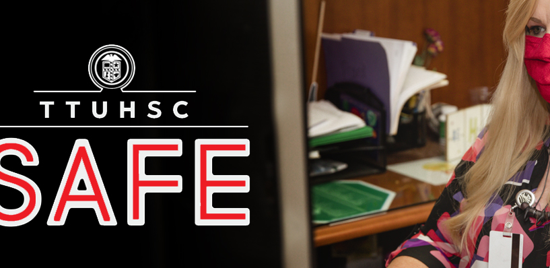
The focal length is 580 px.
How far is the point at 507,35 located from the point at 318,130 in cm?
69

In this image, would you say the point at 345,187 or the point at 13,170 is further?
the point at 345,187

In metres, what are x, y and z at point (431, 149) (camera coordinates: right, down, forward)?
(0.54, 0.05, 1.94)

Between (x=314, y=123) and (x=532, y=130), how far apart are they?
0.70m

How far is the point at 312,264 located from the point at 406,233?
1443mm

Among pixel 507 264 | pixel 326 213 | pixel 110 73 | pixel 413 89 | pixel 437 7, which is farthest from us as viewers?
pixel 437 7

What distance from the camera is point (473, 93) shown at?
7.65ft

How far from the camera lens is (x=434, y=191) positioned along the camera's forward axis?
4.95 feet

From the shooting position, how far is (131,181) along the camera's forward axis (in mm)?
314

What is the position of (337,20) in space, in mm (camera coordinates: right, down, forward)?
(221, -399, 2022)

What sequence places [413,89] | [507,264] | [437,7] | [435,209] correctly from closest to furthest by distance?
[507,264], [435,209], [413,89], [437,7]

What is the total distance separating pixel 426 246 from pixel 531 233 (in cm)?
22

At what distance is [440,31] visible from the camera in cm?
222

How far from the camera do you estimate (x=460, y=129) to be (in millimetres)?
1792

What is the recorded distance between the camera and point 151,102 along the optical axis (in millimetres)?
310

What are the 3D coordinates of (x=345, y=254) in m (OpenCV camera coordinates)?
(0.21, 0.37, 1.75)

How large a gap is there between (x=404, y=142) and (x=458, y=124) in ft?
0.66

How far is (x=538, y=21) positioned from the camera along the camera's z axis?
958 millimetres

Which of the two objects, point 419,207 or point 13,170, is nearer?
point 13,170

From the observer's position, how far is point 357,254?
1.76 m

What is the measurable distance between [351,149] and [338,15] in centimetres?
57

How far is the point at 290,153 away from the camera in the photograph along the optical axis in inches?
11.3

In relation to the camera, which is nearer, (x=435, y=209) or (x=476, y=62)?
(x=435, y=209)
